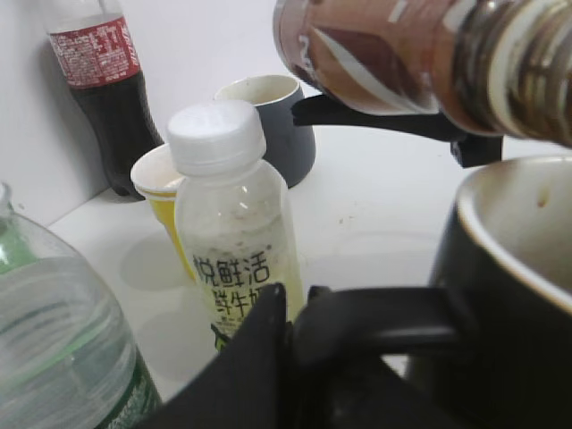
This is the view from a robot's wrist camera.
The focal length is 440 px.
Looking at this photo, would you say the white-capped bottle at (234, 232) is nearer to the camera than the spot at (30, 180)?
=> yes
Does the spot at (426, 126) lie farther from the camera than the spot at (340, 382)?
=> yes
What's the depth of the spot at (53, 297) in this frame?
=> 13.7 centimetres
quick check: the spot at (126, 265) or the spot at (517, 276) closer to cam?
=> the spot at (517, 276)
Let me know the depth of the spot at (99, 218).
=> 40.2 centimetres
